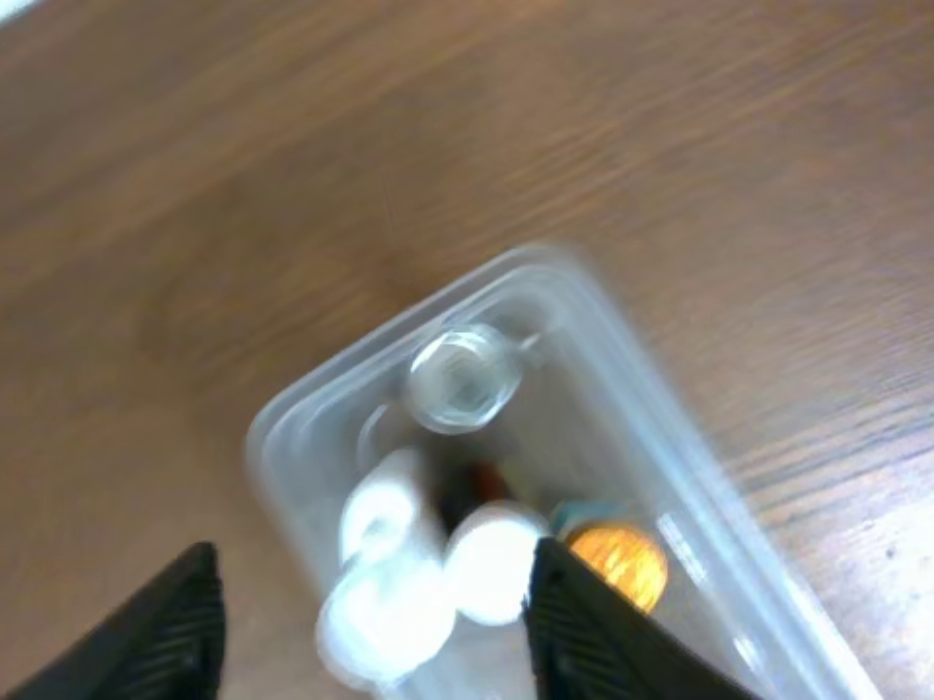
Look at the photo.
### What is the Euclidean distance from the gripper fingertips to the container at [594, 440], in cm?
22.9 cm.

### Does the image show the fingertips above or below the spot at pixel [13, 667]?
Above.

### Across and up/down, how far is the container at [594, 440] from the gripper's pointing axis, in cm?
10.2 cm right, 9.8 cm down.

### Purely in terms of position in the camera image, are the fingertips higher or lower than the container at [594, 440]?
Lower.

